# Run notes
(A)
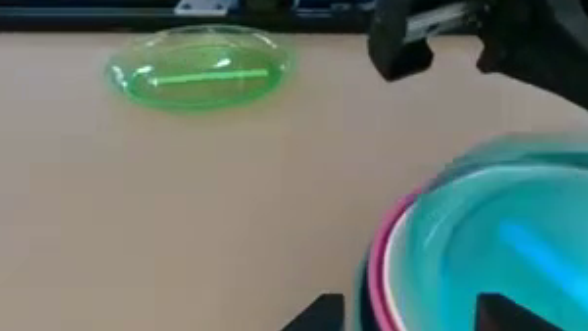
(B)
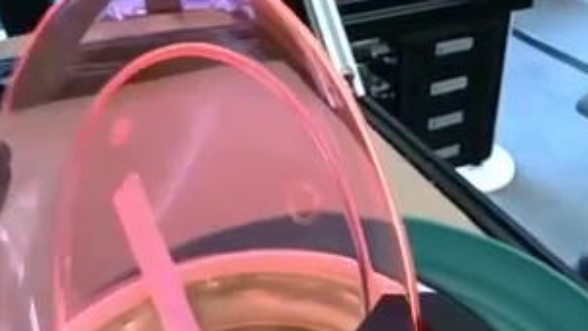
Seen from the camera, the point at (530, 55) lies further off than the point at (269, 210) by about 98.7 in.
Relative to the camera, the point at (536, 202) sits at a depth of 68.8 in.
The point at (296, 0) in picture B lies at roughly 22.4 in from the camera.
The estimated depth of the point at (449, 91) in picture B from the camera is 27.5 in.
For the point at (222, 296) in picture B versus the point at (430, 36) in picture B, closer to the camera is the point at (222, 296) in picture B.
